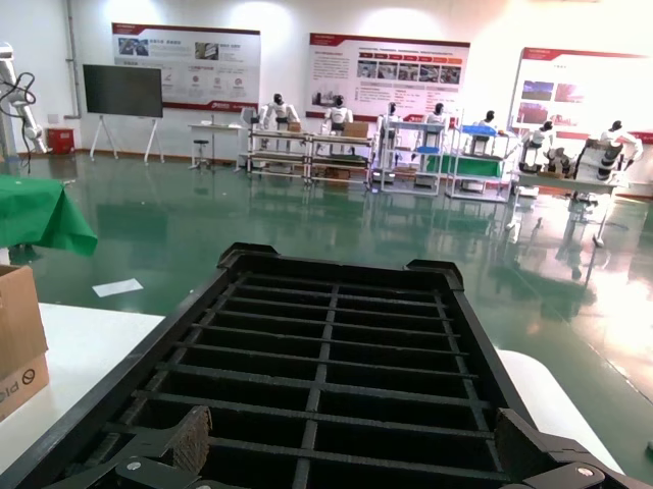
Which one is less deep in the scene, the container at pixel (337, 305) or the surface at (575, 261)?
The container at pixel (337, 305).

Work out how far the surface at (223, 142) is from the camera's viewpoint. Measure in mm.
6201 mm.

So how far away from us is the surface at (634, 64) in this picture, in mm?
5328 mm.

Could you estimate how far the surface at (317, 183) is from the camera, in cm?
596.3 cm.

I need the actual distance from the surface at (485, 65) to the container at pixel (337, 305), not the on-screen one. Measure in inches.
242.8 in.

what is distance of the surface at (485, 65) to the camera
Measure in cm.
562.9 cm.

